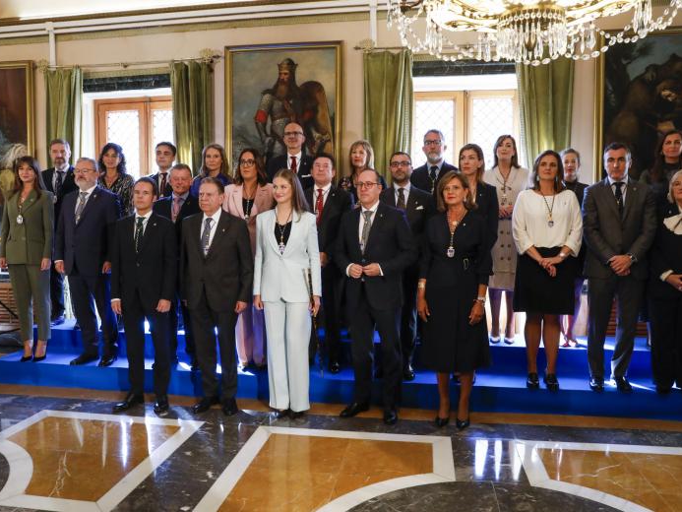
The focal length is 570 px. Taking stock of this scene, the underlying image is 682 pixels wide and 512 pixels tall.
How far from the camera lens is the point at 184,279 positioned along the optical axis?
13.6 feet

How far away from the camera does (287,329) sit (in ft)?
12.9

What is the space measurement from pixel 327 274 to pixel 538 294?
1.55 meters

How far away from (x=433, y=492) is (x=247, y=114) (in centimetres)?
456

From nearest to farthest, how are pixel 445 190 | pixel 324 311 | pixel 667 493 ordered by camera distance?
pixel 667 493, pixel 445 190, pixel 324 311

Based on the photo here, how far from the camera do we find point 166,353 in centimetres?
416

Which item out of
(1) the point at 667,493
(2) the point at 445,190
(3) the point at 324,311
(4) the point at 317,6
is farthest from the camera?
(4) the point at 317,6

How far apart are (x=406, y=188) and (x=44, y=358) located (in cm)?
343

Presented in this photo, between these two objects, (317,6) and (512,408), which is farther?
(317,6)

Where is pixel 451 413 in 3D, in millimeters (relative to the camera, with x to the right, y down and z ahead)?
(783, 1114, 4027)

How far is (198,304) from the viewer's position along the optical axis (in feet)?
13.2

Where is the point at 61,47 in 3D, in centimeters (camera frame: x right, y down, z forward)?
(-332, -247, 684)

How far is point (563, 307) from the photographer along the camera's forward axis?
154 inches

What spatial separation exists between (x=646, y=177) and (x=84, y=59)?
6232 millimetres

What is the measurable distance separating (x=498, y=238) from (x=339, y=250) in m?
1.51

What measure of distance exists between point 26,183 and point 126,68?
2.39m

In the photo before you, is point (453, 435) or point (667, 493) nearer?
point (667, 493)

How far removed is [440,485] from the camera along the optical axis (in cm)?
302

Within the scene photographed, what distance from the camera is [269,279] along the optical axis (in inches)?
154

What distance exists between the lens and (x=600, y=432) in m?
3.77

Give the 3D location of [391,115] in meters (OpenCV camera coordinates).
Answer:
(0.52, -1.46, 5.93)

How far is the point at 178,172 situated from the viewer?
4.54 m

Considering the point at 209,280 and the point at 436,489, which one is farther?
the point at 209,280
